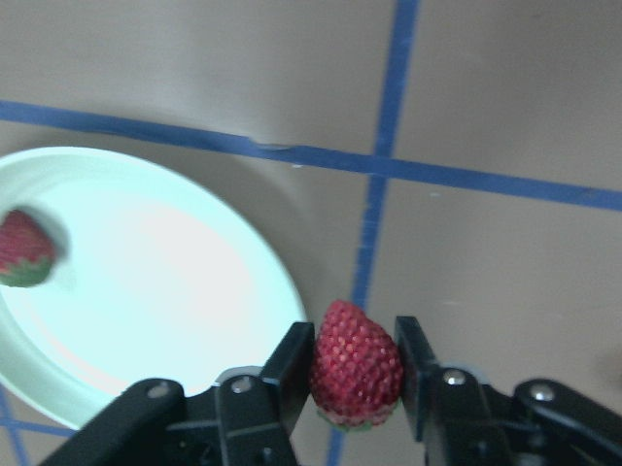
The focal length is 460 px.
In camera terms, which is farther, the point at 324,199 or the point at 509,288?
the point at 509,288

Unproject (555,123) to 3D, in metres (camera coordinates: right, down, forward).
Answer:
(0.107, -0.049, 0.204)

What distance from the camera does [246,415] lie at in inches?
3.77

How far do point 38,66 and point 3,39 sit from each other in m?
0.016

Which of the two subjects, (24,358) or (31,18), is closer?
(31,18)

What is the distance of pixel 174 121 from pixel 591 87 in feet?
0.606

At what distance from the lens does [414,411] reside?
12.5 centimetres

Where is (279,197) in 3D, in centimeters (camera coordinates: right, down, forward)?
(-1.9, -1.7, 22.2)

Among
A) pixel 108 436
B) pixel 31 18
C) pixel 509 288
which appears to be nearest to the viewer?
pixel 108 436

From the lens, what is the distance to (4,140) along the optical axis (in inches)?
8.30

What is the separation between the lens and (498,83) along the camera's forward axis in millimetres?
197

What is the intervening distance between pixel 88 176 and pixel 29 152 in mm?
26

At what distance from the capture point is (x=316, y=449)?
30.5 centimetres

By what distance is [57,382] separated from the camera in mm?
271

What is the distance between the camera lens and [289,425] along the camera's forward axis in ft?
0.281

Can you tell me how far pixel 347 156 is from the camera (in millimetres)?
212

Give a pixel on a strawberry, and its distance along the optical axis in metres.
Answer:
(355,364), 0.131 metres

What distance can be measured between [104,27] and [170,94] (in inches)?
1.41
